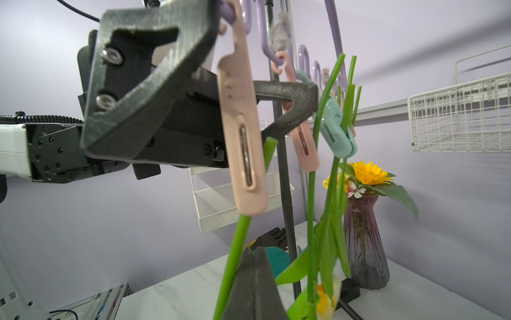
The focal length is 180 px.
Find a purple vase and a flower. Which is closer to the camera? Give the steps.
Purple vase: at (366, 254), depth: about 42.1 cm
Flower: at (370, 175), depth: about 36.6 cm
Depths: 36.6 < 42.1
Answer: flower
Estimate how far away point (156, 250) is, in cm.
59.9
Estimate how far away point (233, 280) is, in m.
0.077
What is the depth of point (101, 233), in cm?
54.5
